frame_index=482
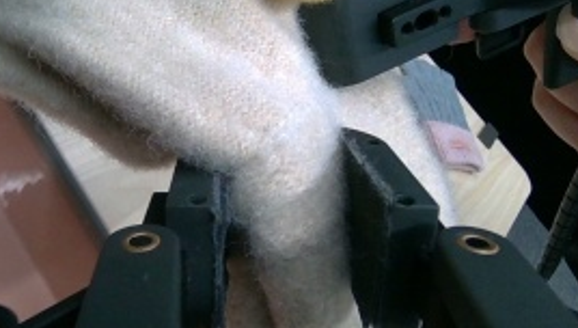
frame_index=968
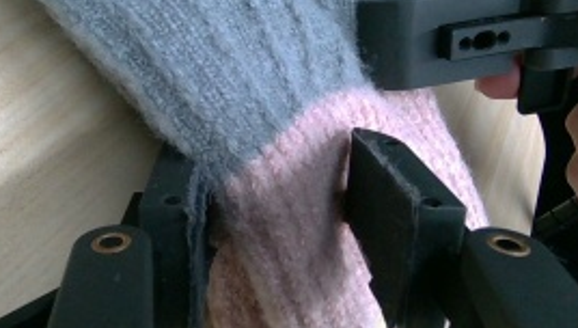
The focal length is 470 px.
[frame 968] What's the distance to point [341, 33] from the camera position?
~0.107 m
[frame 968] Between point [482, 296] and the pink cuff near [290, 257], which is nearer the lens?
point [482, 296]
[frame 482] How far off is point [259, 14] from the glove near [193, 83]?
~0.022 m
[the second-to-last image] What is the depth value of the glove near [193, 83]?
~0.097 m
